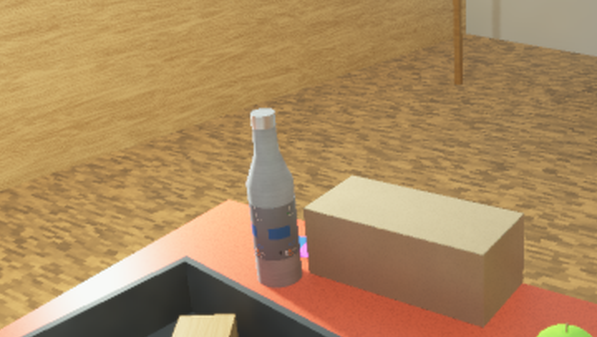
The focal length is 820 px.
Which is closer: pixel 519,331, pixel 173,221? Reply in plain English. Out of pixel 519,331 and pixel 173,221, closest to the camera is pixel 519,331.
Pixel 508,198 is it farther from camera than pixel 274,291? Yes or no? yes
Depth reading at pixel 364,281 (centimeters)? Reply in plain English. The z-distance from the camera to pixel 364,281 is 104.1cm.
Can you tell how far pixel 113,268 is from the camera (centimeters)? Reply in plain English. The camera depth at pixel 113,268 is 116.1cm.
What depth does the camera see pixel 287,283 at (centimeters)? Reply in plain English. The camera depth at pixel 287,283 is 107.2cm.
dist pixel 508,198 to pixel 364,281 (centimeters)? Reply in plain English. Taking depth into account, pixel 508,198 and pixel 364,281 are 195.1cm apart.
